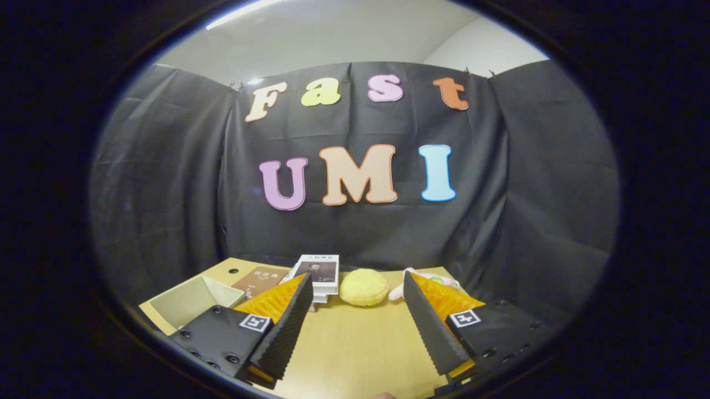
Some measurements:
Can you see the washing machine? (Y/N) N
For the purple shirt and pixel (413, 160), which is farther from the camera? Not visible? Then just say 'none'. none
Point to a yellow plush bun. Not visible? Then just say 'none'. (363, 287)
